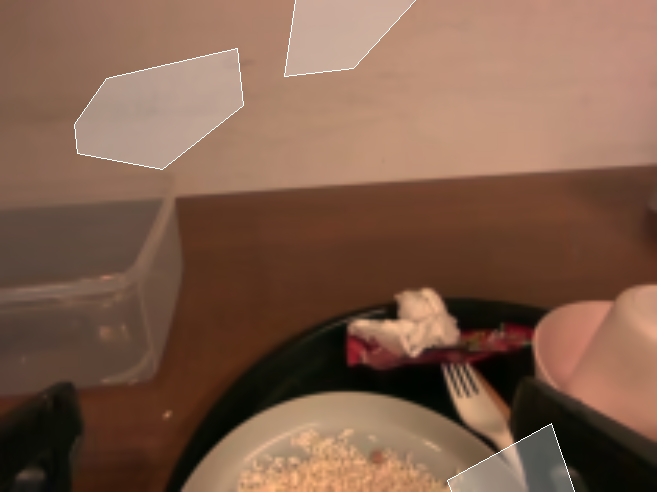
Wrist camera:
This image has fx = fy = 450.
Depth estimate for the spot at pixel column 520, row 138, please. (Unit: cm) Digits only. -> 63.1
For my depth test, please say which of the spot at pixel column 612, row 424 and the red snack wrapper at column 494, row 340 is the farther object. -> red snack wrapper at column 494, row 340
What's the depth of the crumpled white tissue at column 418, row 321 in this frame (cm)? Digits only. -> 32.1
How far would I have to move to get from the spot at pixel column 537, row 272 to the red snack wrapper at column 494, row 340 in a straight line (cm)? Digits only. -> 15.0
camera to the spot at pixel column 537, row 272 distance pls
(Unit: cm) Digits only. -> 43.6
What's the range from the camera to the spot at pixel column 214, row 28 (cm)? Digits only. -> 51.9
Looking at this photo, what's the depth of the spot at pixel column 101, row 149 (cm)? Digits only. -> 57.5
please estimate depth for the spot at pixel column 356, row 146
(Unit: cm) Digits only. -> 61.1
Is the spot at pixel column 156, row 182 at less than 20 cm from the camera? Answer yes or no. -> no
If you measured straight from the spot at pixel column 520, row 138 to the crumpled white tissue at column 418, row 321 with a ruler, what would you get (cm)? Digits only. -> 42.2
